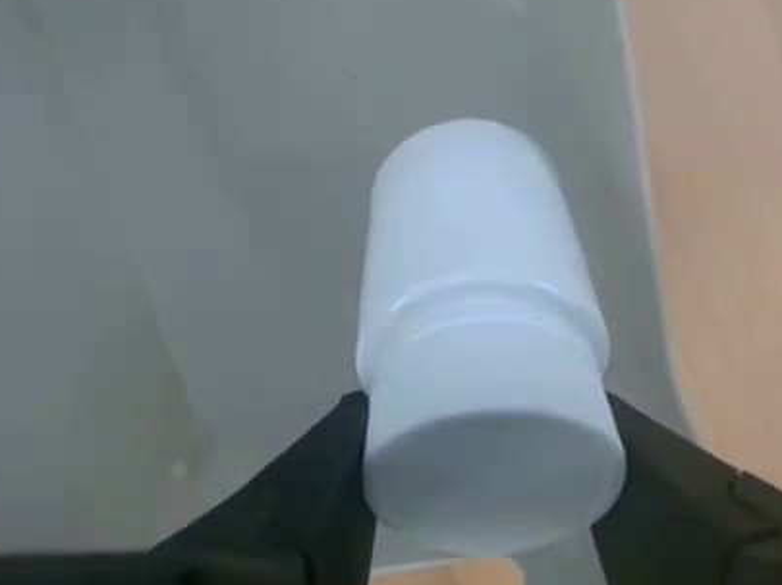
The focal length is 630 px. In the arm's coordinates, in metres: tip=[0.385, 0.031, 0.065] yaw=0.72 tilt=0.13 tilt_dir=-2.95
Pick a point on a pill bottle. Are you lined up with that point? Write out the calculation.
Pill bottle: at (481, 338)
Going straight down, the gripper lands at: (460, 423)
Error right in the picture ≈ 0.003 m
Error up in the picture ≈ 0.024 m
Picture right, in the arm's axes = (cos(yaw), sin(yaw)) = (cos(0.72), sin(0.72)) = (0.752, 0.659)
Picture up, in the arm's axes = (-sin(yaw), cos(yaw)) = (-0.659, 0.752)
Move = error right · picture right + error up · picture up = 0.003 · (0.752, 0.659) + 0.024 · (-0.659, 0.752) = (-0.014, 0.020) m
Target = tip + move = (0.385, 0.031) + (-0.014, 0.020) = (0.371, 0.051) m
Length of the move = √((-0.014)² + 0.020²) = 0.024 m
Lined up (within 0.02 m)? 0.024 ≥ 0.02, so no
